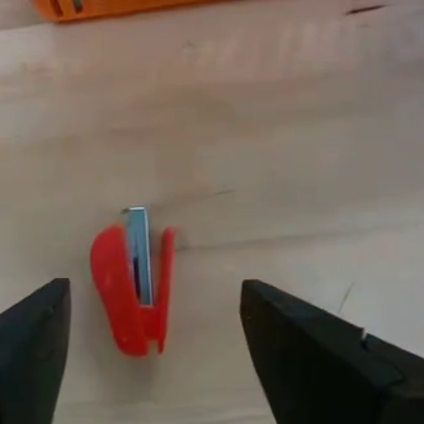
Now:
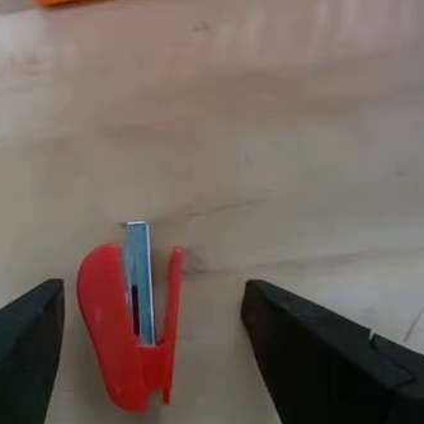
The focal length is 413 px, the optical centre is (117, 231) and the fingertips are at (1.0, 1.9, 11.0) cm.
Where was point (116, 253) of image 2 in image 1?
[121, 233]
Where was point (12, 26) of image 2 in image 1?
[25, 38]
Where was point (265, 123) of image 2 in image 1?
[238, 129]
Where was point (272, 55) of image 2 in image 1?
[245, 72]
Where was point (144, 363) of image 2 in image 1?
[144, 320]
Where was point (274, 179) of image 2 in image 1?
[245, 175]
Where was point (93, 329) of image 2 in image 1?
[104, 291]
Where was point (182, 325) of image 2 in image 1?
[174, 290]
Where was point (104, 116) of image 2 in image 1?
[105, 119]
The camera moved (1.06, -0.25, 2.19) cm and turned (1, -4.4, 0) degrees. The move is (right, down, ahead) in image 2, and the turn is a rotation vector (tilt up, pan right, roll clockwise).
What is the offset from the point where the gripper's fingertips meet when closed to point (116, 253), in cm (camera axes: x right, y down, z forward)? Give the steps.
In image 1: (121, 233)
Lens distortion: small
Without the rotation = (121, 233) rotated by (-1, 4.4, 0) degrees = (153, 240)
Disparity in x = 153 - 116 = 37 px
Pixels from centre = 153 - 117 = 36 px
Depth = (focal length * move right - pixels from centre * move ahead) / disparity = (413 * 1.06 - 36 * 2.19) / 37 = (437.78 - 78.84) / 37 = 358.94 / 37 = 9.7 cm
Right of the camera = (x - centre x) * depth / focal length = (116 - 117) * 9.7 / 413 = 0.0 cm
Down from the camera = (y - centre y) * depth / focal length = (253 - 231) * 9.7 / 413 = 0.5 cm
From the fingertips = (right, down, depth) - fingertips = (0.0, 0.5, 9.7) - (1.0, 1.9, 11.0) = (-1.0, -1.4, -1.3) cm
Between the fingers? maybe
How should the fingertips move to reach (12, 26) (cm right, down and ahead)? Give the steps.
In image 1: (25, 38)
Lens distortion: small
Without the rotation = (25, 38) rotated by (-1, 4.4, 0) degrees = (58, 49)
Disparity in x = 58 - 12 = 46 px
Pixels from centre = 58 - 117 = -59 px
Depth = (focal length * move right - pixels from centre * move ahead) / disparity = (413 * 1.06 - (-59) * 2.19) / 46 = (437.78 - (-129.21)) / 46 = 566.99 / 46 = 12.3 cm
Right of the camera = (x - centre x) * depth / focal length = (12 - 117) * 12.3 / 413 = -3.1 cm
Down from the camera = (y - centre y) * depth / focal length = (26 - 231) * 12.3 / 413 = -6.1 cm
From the fingertips = (right, down, depth) - fingertips = (-3.1, -6.1, 12.3) - (1.0, 1.9, 11.0) = (-4.1, -8.0, 1.3) cm
Between the fingers? no
